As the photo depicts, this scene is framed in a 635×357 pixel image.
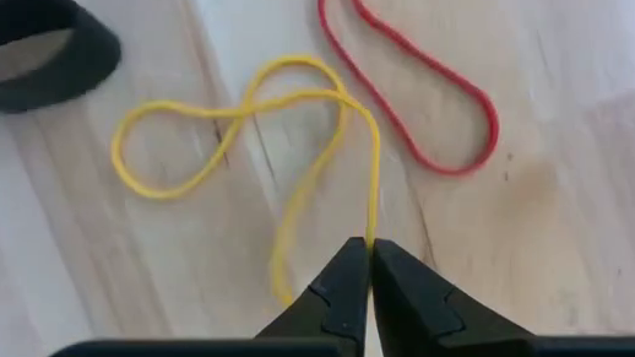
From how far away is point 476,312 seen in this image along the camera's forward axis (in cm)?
6.5

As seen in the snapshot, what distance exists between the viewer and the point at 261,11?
0.418 feet

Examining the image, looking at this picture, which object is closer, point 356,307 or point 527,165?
point 356,307

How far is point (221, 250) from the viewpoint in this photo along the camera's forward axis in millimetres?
131

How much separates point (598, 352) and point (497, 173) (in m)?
0.10

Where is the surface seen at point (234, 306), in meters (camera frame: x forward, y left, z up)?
(0.131, 0.027, -0.042)

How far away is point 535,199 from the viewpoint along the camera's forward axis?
0.405 feet

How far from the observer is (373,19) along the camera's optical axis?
12.3cm

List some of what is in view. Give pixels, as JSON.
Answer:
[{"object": "yellow rubber band", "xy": [242, 112]}]

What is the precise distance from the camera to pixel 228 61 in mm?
129

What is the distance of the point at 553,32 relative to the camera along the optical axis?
0.12 m

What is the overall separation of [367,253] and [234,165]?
0.06 m

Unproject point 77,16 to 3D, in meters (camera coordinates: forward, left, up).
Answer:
(0.116, 0.067, 0.045)

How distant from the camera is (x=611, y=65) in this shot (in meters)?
0.12

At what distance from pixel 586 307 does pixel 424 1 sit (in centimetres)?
11.1

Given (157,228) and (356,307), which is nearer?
(356,307)

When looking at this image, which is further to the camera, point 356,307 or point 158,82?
point 158,82
